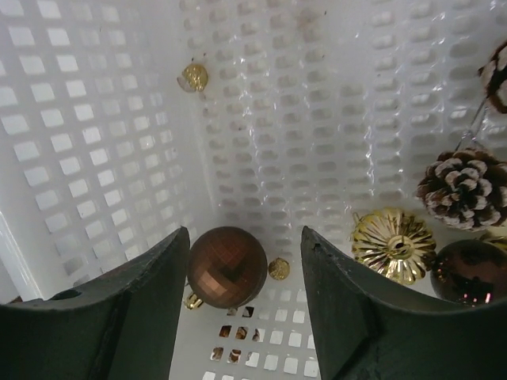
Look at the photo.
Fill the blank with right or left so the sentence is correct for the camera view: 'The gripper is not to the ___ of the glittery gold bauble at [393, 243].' right
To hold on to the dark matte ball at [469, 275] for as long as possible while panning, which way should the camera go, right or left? right
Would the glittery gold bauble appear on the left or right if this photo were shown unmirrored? right
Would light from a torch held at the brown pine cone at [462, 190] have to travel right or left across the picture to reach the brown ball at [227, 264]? left
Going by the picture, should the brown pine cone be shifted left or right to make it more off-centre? right
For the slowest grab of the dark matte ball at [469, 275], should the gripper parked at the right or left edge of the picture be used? left
